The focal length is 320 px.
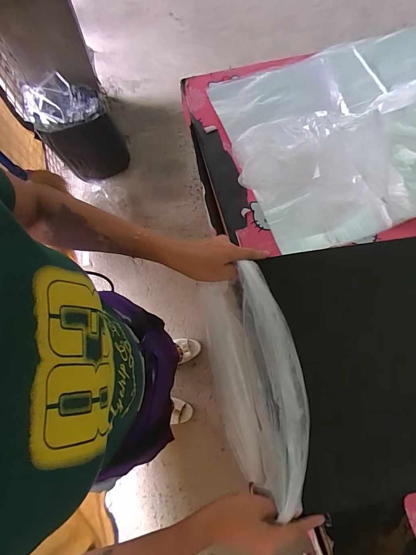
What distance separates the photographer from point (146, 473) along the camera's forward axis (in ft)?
4.356

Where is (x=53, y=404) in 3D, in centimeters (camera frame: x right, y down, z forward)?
(-11.9, 9.8, 24.8)

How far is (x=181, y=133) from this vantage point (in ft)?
6.026

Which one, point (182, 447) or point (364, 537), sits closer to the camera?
point (364, 537)

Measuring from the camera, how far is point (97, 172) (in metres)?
1.597

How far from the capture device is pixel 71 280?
292mm

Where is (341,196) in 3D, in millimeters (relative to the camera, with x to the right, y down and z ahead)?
(263, -159, 632)

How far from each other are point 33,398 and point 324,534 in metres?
0.490

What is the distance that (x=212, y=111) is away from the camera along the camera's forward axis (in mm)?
714

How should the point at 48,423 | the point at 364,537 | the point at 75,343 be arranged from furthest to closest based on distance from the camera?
the point at 364,537
the point at 75,343
the point at 48,423

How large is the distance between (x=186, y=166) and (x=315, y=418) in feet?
4.926

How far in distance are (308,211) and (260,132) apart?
18.8 centimetres

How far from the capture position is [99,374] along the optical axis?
303 mm

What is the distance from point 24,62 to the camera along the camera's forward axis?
1.333m

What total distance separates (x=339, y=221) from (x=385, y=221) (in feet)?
0.289

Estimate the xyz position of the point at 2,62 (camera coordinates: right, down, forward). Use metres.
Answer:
(-0.834, -0.872, 1.306)

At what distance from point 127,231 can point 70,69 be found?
52.97 inches

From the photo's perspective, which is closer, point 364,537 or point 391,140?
point 364,537

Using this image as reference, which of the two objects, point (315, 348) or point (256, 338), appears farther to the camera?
point (315, 348)

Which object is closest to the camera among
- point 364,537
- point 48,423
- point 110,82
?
point 48,423

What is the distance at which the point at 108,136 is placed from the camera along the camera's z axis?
1444 millimetres

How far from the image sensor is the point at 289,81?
0.745 meters

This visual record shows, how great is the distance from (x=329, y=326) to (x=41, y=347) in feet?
1.582
